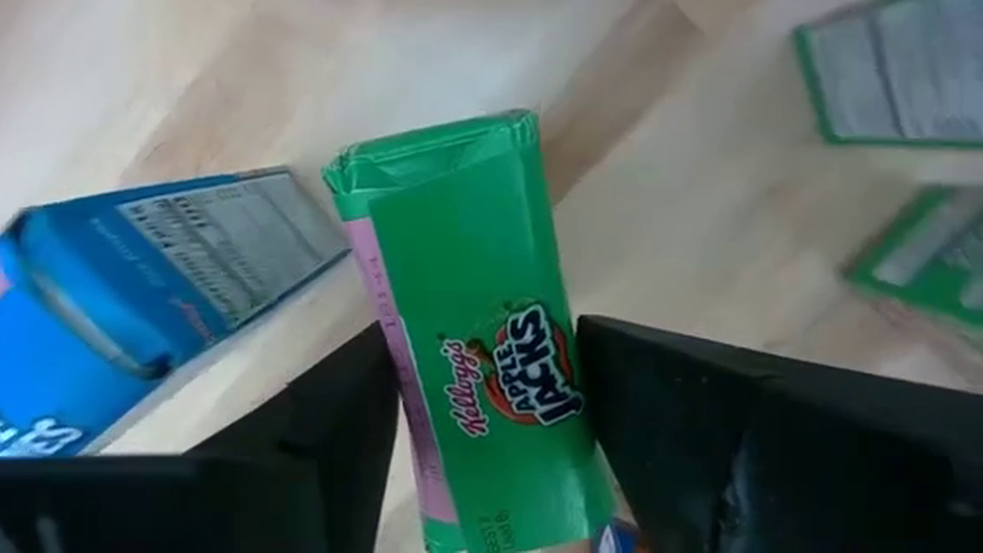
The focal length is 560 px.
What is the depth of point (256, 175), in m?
0.19
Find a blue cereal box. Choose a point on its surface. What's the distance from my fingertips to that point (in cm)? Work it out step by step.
Where the fingertips would meet: at (487, 344), depth ≈ 11.0 cm
Blue cereal box: at (125, 275), depth ≈ 10.5 cm
Ahead = object depth - fingertip depth = 10.5 - 11.0 = -0.5 cm
Right of the fingertips ≈ -6.9 cm
Down from the fingertips ≈ -1.4 cm
Straight-line distance = sqrt(ahead^2 + right^2 + down^2) = sqrt((-0.5)^2 + (-6.9)^2 + (-1.4)^2) = 7.1 cm
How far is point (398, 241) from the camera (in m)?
0.09
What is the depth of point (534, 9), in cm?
19.6
